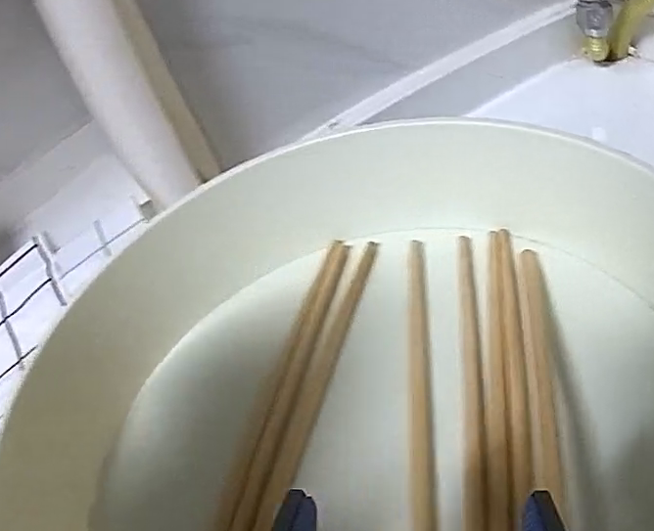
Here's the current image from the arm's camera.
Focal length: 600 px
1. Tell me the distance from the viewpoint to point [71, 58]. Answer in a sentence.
The z-distance from the camera to point [71, 58] is 14.5in.
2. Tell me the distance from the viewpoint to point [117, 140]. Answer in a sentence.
The z-distance from the camera to point [117, 140] is 15.2in.
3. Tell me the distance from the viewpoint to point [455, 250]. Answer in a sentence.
The z-distance from the camera to point [455, 250] is 10.6in.
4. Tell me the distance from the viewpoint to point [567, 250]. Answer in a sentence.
The z-distance from the camera to point [567, 250] is 9.8in.
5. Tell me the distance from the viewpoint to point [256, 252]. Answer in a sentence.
The z-distance from the camera to point [256, 252] is 11.5in.
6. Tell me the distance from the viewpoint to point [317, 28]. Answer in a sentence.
The z-distance from the camera to point [317, 28] is 12.8in.
